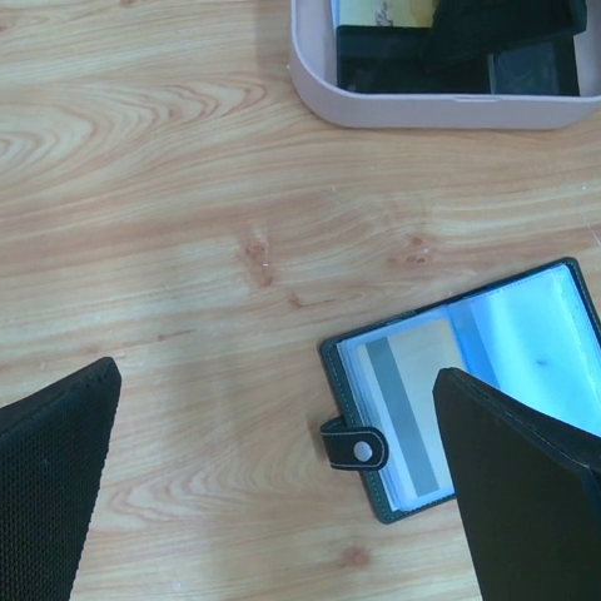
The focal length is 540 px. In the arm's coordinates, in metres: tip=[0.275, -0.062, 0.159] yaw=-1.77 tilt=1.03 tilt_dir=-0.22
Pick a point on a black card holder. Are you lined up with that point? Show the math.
Black card holder: at (346, 431)
Spot straight below the gripper: (268, 382)
Error right in the image ≈ 0.038 m
Error up in the image ≈ -0.024 m
Image right, in the arm's axes = (cos(yaw), sin(yaw)) = (cos(-1.77), sin(-1.77)) = (-0.198, -0.980)
Image up, in the arm's axes = (-sin(yaw), cos(yaw)) = (0.980, -0.198)
Move = error right × image right + error up × image up = 0.038 × (-0.198, -0.980) + (-0.024) × (0.980, -0.198) = (-0.031, -0.032) m
Target = tip + move = (0.275, -0.062) + (-0.031, -0.032) = (0.244, -0.094) m
Distance to move = √((-0.031)² + (-0.032)²) = 0.045 m
Lined up (within 0.02 m)? 0.045 ≥ 0.02, so no
